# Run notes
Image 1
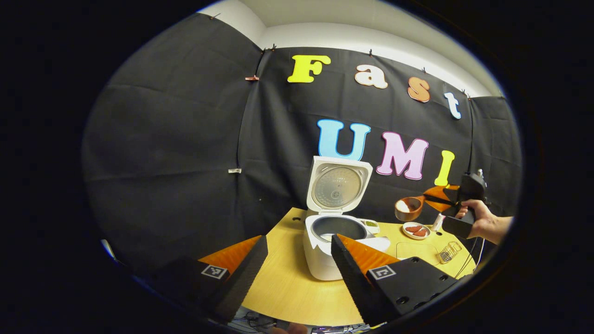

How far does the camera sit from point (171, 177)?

~19.2 in

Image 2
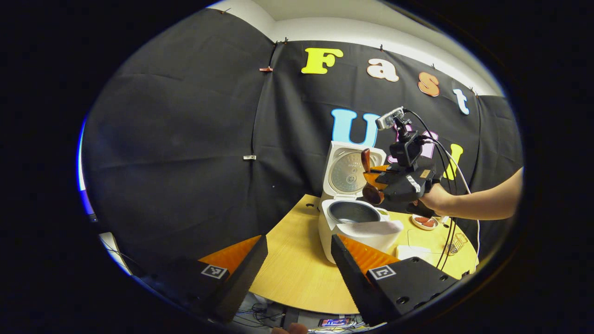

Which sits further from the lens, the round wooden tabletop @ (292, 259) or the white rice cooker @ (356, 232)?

The round wooden tabletop

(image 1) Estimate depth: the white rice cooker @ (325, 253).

~12.2 in

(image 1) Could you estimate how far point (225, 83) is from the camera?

~25.8 in

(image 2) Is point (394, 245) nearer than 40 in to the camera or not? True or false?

True

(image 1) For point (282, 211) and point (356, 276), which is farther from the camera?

Point (282, 211)

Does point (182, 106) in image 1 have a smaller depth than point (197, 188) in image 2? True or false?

True

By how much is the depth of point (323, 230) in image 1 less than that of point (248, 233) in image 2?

20.1 in

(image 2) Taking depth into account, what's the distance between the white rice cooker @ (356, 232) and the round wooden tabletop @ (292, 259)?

~9.2 in

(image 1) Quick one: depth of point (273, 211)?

~40.7 in

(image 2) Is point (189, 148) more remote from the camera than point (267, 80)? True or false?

False

